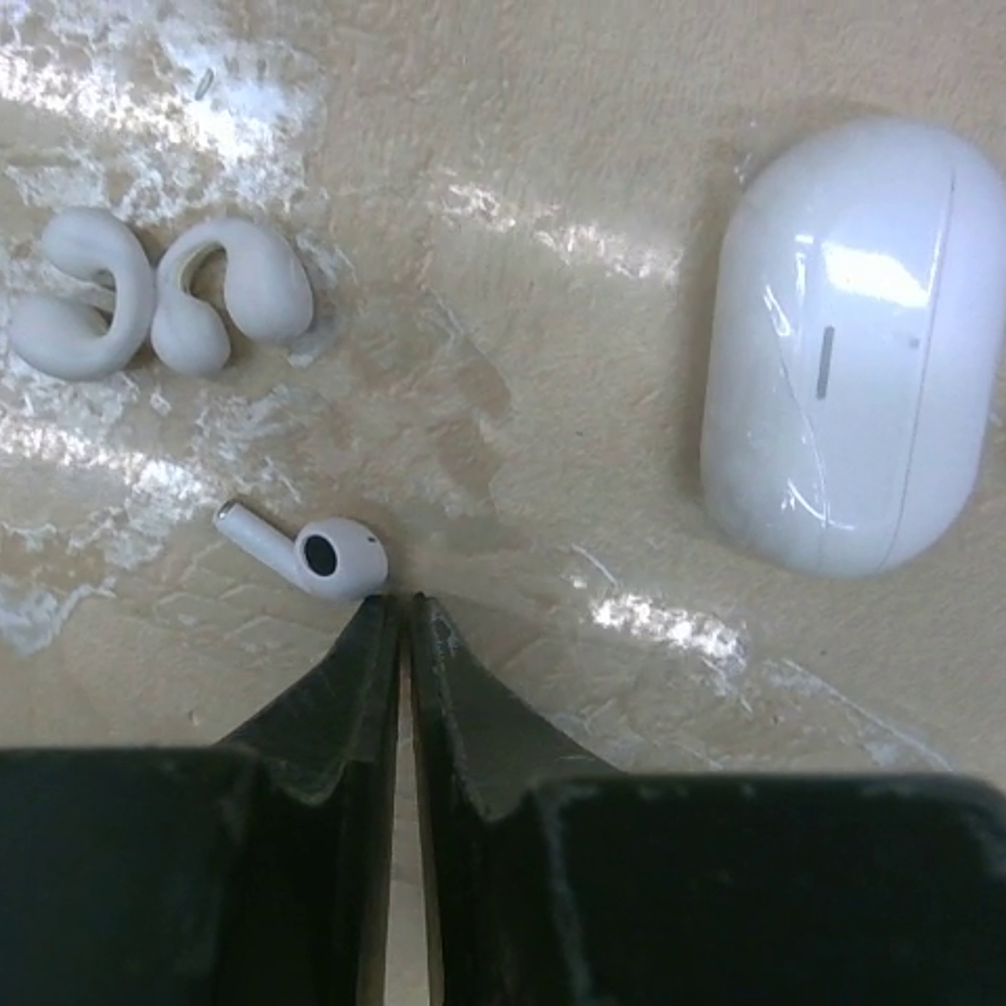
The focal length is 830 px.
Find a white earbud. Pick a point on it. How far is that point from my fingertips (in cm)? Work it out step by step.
Where the fingertips would meet: pixel (402, 615), depth ≈ 14.9 cm
White earbud: pixel (55, 336), depth ≈ 13.0 cm
Ahead = object depth − fingertip depth = 13.0 − 14.9 = -1.9 cm
Right of the fingertips ≈ -5.5 cm
Down from the fingertips ≈ -4.6 cm
Total distance = √(ahead² + right² + down²) = √((-1.9)² + (-5.5)² + (-4.6)²) = 7.4 cm
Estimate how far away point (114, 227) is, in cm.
13.0
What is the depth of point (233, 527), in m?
0.149
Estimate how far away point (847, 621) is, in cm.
14.7
